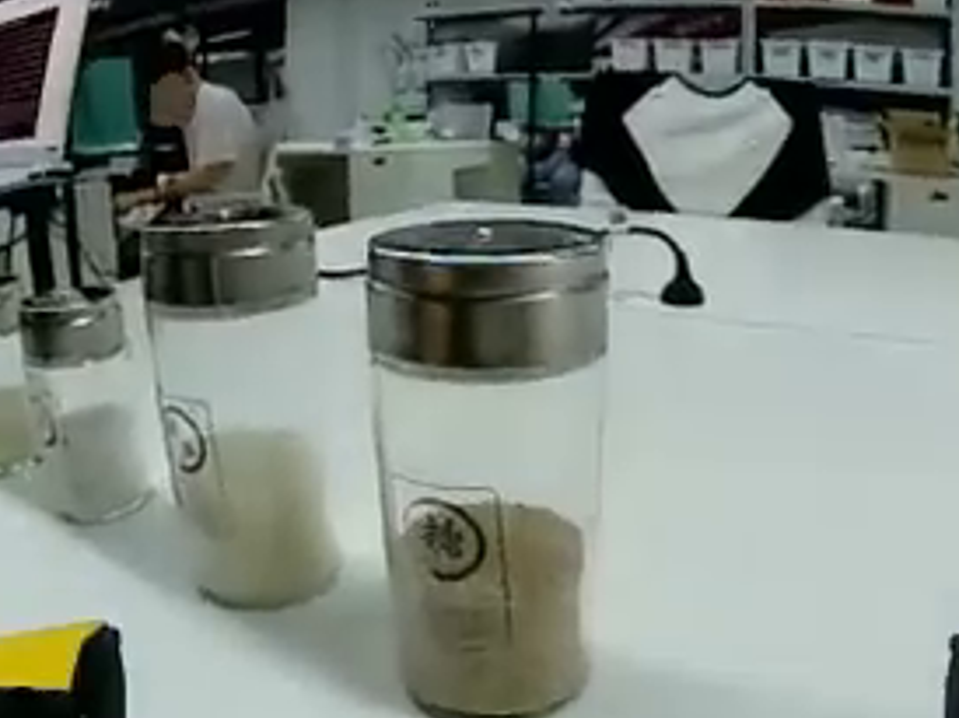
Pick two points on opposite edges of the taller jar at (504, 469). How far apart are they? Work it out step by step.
Actual size ≈ 4.8 cm
Opposite edges: (379, 469), (596, 469)
Size in the image = 596 − 379 = 217 px
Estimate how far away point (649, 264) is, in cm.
75.1
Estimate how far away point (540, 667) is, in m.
0.167
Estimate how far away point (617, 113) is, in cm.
136.2
